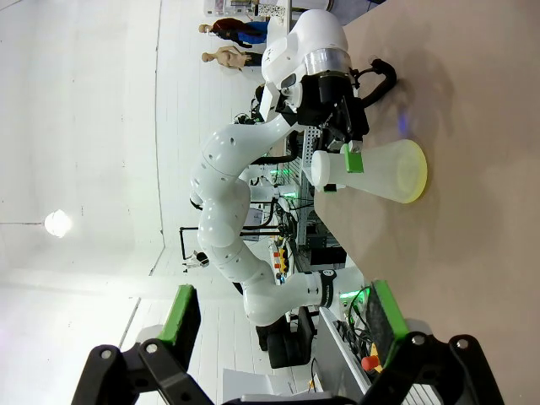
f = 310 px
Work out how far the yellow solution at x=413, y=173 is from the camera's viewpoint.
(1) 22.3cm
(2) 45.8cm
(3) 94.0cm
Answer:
(2)
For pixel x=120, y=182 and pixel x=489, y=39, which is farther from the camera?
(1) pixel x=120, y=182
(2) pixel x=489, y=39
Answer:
(1)
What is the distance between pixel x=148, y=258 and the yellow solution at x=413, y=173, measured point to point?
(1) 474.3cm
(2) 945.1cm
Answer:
(1)
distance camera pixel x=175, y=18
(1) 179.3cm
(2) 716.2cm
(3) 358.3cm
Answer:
(3)
